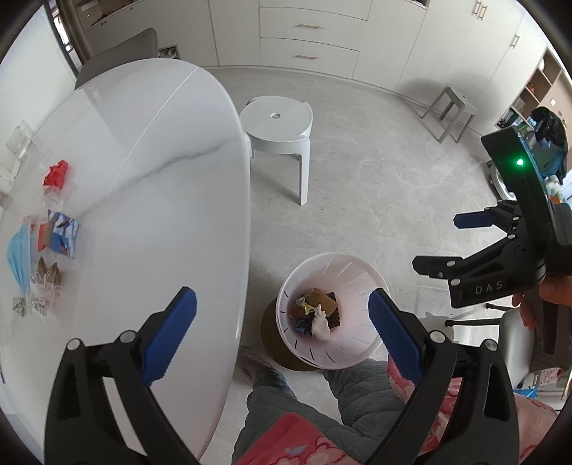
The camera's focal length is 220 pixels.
Measured from the camera, the table at [149, 185] is 0.26 meters away.
From the lens, the worktop at [160, 161] is about 0.27 meters away.
In this image, the depth of the point at [298, 135] is roughly 0.70 meters.
